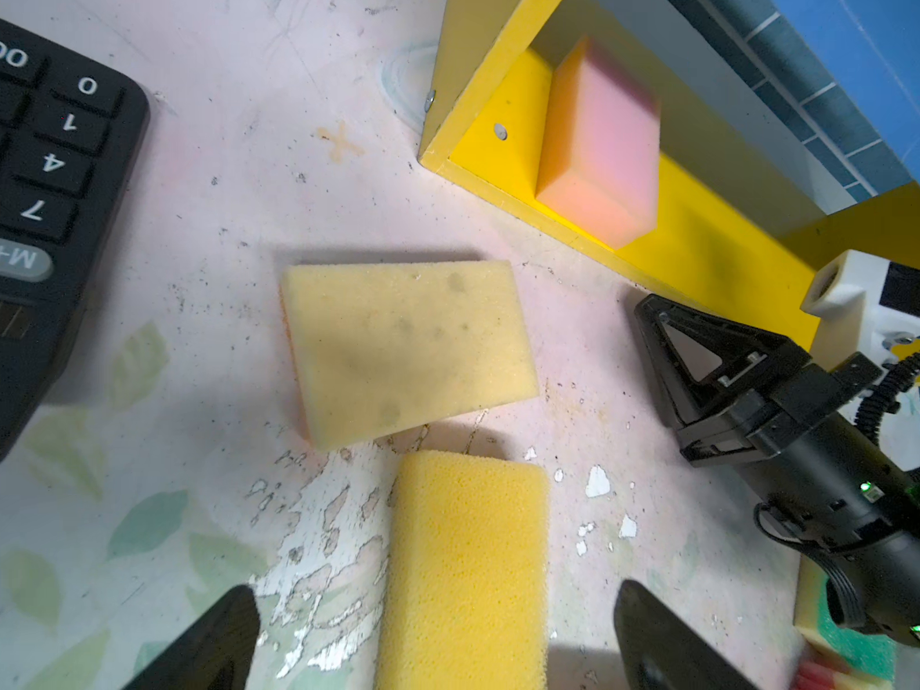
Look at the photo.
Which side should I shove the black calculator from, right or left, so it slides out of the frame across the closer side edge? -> right
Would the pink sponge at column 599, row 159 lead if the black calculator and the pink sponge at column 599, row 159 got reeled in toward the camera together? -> no
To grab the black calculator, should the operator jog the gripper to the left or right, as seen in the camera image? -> left
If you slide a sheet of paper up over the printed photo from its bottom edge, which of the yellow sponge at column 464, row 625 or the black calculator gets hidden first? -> the yellow sponge
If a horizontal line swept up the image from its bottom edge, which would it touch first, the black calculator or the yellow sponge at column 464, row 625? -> the yellow sponge
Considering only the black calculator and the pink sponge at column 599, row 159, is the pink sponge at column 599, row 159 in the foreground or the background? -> the background
